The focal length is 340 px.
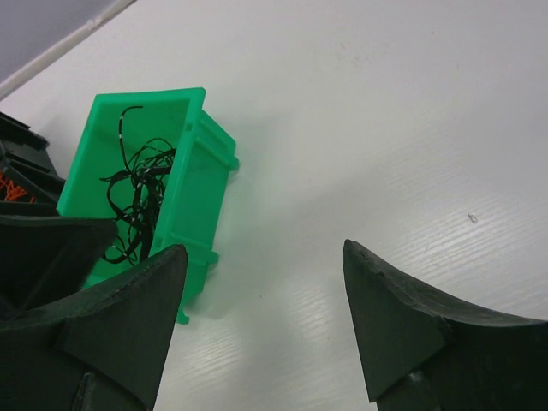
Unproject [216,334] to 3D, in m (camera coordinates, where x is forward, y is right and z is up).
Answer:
(0.281, -0.050, -0.106)

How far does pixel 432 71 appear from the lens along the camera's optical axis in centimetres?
28.0

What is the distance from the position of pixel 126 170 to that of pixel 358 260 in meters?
0.265

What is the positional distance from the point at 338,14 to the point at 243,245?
24.4cm

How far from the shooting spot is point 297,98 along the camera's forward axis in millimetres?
320

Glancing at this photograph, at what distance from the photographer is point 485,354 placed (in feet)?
0.163

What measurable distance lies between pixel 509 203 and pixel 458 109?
0.083 meters

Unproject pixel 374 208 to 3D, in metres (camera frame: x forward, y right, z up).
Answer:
(0.264, 0.077, -0.001)

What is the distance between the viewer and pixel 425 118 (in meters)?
0.270

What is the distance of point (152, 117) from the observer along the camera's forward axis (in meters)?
0.308

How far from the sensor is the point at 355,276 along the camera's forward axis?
0.130m

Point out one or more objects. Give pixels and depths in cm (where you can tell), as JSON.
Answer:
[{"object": "green bin", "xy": [202, 163], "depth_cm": 27.3}, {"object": "black cables", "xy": [137, 188]}]

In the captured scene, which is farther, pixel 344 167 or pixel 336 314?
pixel 344 167

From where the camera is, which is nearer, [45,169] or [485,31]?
[485,31]

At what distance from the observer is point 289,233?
28.4cm

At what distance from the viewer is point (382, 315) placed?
98 millimetres

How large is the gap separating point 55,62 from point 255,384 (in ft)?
1.723

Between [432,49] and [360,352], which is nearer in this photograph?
[360,352]
